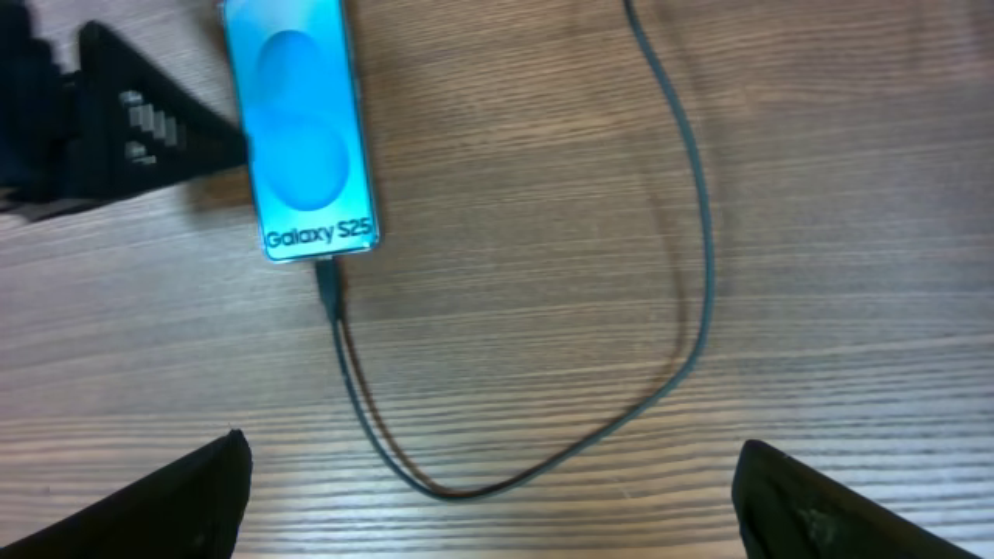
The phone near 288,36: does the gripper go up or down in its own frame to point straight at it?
Shift up.
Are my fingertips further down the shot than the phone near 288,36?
Yes.
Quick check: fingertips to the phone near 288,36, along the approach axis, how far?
About 22.0 centimetres.
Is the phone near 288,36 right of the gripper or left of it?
I'm going with left.
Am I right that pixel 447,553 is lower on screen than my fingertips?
Yes.
